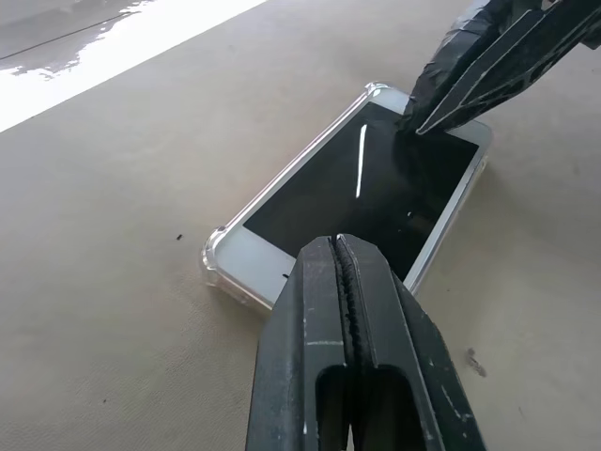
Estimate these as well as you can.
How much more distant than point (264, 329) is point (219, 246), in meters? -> 0.043 m
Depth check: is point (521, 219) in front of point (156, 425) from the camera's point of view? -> no
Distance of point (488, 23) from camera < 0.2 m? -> yes
